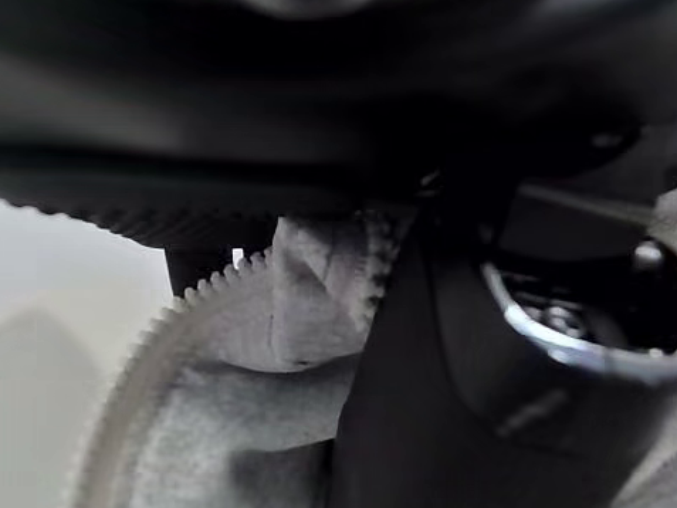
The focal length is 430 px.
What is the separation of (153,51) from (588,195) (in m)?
0.06

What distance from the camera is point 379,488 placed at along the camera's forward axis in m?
0.08

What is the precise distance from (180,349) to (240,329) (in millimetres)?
18

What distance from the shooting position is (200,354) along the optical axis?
10.4cm

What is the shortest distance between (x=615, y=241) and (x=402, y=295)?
1.26 inches

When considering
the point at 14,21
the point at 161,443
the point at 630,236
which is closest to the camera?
the point at 14,21

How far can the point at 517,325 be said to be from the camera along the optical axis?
2.20 inches

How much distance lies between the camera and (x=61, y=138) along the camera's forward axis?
0.05m

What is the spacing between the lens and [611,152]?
0.06 meters

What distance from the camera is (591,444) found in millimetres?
60

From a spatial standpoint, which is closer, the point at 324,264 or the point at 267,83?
the point at 267,83

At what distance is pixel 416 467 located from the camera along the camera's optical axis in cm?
6.9

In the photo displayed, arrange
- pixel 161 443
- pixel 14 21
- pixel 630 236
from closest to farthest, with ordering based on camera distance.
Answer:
pixel 14 21 → pixel 630 236 → pixel 161 443

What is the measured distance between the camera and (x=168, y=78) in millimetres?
47

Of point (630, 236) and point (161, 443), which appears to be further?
point (161, 443)

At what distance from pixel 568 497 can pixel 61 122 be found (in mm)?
86

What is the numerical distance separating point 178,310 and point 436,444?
0.210 ft

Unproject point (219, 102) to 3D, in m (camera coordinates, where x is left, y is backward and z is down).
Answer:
(0.014, -0.050, -0.017)

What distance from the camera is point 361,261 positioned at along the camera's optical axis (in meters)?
0.07

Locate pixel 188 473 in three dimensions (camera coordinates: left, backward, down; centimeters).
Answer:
(3.9, -10.8, 5.7)

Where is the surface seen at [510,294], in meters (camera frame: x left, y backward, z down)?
(-0.024, -0.062, 0.006)

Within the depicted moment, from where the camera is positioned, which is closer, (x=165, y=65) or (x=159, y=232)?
(x=165, y=65)
